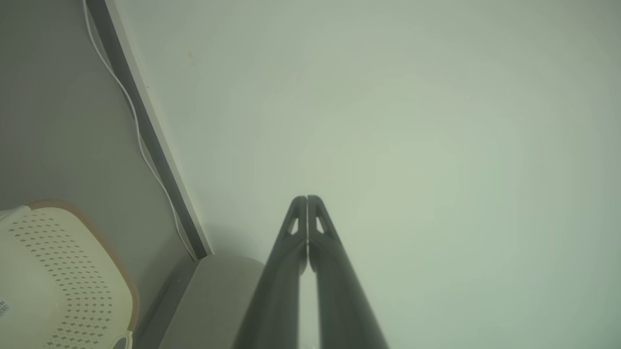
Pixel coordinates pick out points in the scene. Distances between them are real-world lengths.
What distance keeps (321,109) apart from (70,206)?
1.726 ft

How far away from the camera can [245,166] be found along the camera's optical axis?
71.6 centimetres

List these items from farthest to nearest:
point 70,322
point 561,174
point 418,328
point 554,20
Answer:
point 418,328, point 561,174, point 554,20, point 70,322

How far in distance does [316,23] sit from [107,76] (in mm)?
521

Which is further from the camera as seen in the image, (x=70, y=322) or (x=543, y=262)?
(x=543, y=262)

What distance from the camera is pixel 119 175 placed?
58.3 cm

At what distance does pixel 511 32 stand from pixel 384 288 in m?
0.926

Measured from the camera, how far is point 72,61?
0.466m

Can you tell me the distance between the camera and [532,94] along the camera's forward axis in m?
0.569

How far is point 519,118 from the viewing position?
602 mm

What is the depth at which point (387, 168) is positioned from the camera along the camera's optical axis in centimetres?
69.8

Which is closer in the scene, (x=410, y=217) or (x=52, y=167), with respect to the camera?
(x=52, y=167)

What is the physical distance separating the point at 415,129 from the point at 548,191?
1.583 feet

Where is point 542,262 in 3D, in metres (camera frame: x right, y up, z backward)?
(0.851, -0.290, -0.832)

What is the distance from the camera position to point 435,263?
2.895ft

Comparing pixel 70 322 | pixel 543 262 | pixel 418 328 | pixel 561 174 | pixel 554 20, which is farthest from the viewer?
pixel 418 328

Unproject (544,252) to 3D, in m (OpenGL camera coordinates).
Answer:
(0.833, -0.245, -0.809)

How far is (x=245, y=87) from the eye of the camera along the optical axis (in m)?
0.594

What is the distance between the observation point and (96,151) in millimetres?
522

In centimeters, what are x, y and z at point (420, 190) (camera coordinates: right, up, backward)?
(33.6, -1.8, -73.0)

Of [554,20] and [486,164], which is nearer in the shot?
[554,20]

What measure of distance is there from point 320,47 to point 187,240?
2.570ft

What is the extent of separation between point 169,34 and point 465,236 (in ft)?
3.467
